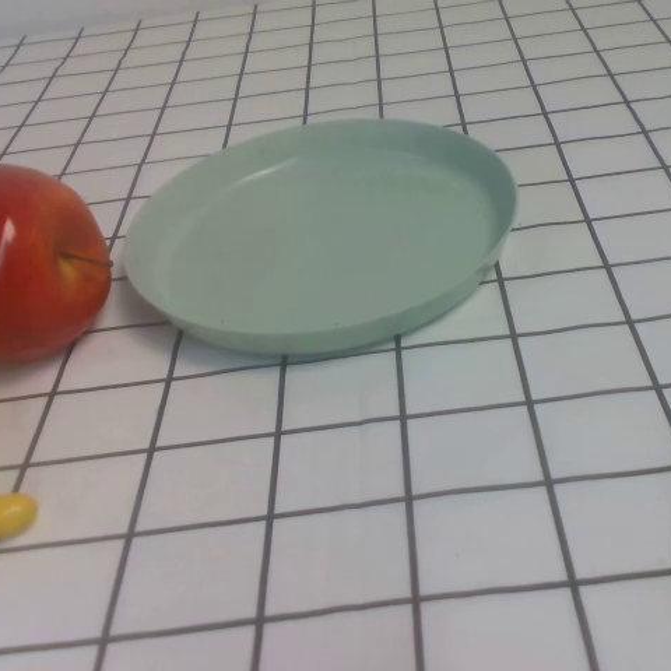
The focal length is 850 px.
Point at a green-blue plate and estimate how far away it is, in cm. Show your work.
Pixel: (320, 231)
Opposite edges: (125, 268), (515, 212)
Span in the image = sqrt((515 - 125)^2 + (268 - 212)^2) = 394 px
Real span ≈ 18.5 cm
Distance = focal length * real span / span in the image = 850 * 18.5 / 394 = 39.9 cm
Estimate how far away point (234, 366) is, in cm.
36.6
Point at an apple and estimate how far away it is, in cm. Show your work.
Pixel: (34, 266)
Opposite edges: (48, 176), (48, 355)
Span in the image = 355 - 176 = 179 px
Real span ≈ 7.6 cm
Distance = focal length * real span / span in the image = 850 * 7.6 / 179 = 36.1 cm
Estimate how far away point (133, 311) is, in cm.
40.1
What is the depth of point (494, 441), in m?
0.321
